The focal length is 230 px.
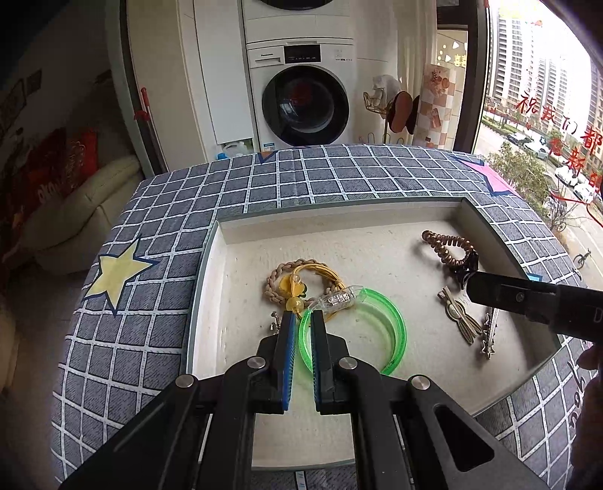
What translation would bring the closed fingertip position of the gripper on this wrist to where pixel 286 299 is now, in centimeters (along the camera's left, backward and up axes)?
(1.3, -4.9, 0.2)

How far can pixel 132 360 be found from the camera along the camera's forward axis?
153 mm

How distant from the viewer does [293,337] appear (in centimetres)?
10.1

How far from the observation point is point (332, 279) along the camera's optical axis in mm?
190

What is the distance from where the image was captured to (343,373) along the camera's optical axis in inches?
3.00

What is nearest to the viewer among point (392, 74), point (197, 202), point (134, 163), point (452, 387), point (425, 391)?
point (425, 391)

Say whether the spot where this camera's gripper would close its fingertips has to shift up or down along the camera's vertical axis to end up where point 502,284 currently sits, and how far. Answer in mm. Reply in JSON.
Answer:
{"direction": "up", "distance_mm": 20}

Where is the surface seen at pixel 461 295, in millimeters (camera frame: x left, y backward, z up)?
(-145, -177, -34)

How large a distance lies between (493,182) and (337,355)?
0.478 m

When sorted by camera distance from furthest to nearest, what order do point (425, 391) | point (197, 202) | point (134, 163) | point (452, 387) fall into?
point (134, 163), point (197, 202), point (452, 387), point (425, 391)

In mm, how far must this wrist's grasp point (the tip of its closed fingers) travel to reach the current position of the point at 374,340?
66

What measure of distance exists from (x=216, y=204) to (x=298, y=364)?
9.57 inches

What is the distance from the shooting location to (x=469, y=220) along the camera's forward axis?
0.733ft

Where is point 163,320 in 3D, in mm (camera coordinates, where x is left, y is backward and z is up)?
(131, -182, -59)

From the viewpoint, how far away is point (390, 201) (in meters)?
0.230

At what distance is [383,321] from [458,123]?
1292mm

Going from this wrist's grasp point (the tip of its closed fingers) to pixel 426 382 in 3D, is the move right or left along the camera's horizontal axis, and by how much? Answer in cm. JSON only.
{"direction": "right", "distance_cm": 4.3}

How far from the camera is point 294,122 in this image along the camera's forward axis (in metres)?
1.144

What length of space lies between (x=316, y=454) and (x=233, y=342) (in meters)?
0.103

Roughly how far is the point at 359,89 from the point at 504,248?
4.355 feet

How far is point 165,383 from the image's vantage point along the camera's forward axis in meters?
0.142

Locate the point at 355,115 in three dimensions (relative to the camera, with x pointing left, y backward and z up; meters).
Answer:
(-0.313, -1.194, 0.857)

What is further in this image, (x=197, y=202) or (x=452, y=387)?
(x=197, y=202)

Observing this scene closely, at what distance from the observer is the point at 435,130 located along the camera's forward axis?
0.830 m

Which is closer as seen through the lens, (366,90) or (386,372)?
(386,372)

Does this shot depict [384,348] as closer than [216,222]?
Yes

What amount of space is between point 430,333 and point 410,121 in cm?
119.9
